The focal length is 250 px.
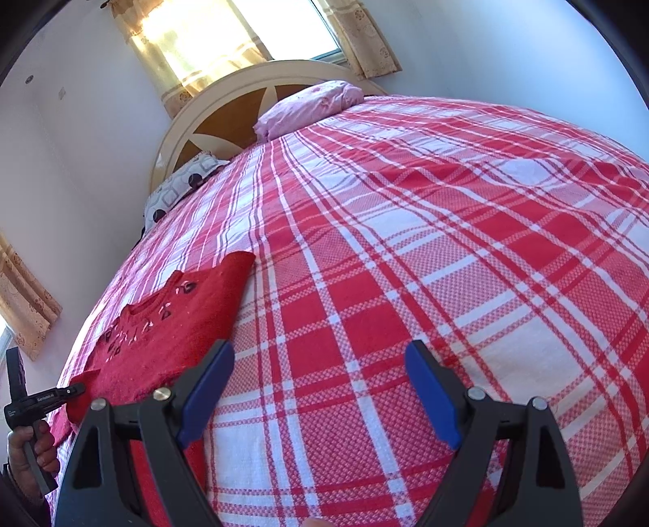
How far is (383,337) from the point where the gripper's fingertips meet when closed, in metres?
0.04

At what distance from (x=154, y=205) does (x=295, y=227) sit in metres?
1.25

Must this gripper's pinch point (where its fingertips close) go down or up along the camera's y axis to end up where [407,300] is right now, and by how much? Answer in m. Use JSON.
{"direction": "up", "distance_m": 0.022}

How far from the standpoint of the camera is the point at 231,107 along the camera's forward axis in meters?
1.27

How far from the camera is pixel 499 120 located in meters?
0.29

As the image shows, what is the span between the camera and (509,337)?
0.299 feet

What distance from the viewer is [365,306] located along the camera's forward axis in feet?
0.50

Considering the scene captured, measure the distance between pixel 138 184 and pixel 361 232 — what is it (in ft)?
6.67

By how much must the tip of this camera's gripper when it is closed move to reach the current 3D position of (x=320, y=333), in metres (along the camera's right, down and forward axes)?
(0.001, -0.001, 0.025)

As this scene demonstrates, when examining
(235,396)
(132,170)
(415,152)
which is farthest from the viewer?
(132,170)

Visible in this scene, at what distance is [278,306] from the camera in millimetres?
196

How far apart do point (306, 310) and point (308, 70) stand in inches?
65.55

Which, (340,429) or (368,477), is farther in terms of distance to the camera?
(340,429)

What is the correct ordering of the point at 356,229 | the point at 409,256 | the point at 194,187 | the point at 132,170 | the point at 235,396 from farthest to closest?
the point at 132,170
the point at 194,187
the point at 356,229
the point at 409,256
the point at 235,396

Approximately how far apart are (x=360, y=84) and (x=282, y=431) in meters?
1.76

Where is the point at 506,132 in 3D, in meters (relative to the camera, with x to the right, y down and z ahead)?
(0.297, -0.227, 0.253)

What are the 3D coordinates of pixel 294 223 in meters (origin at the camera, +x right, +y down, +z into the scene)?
(-0.027, -0.064, 0.295)

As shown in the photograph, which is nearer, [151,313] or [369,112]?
[151,313]

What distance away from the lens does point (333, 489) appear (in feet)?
0.26

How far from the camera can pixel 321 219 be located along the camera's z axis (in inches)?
10.69

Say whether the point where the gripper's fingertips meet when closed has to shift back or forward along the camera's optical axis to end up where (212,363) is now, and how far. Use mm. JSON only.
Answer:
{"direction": "back", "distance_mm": 38}

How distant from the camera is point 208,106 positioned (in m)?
1.23

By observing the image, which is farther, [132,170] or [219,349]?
[132,170]

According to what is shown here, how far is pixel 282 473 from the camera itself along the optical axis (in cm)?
9.2

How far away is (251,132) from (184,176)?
0.56 meters

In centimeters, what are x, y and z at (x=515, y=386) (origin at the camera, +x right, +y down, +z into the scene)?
(8.4, 4.6, 7.2)

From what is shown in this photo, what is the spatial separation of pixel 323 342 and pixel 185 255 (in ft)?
1.25
